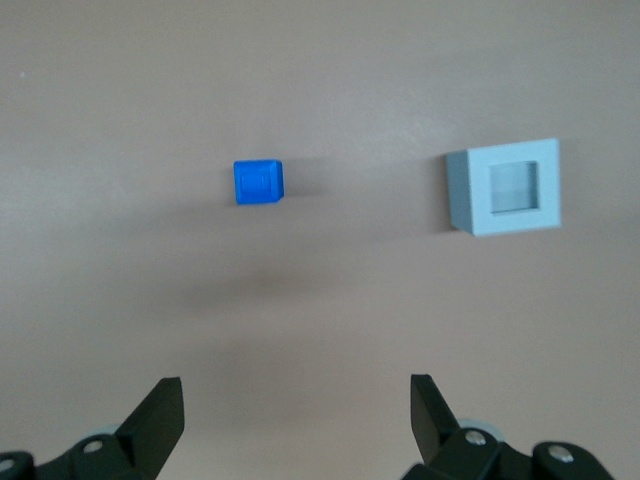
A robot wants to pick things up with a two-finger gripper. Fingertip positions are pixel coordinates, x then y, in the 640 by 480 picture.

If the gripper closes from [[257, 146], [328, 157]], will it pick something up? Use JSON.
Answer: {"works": false, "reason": "slips"}

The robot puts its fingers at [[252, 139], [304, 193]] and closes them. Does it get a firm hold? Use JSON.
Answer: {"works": false, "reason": "slips"}

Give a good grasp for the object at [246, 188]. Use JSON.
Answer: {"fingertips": [[230, 183], [290, 181]]}

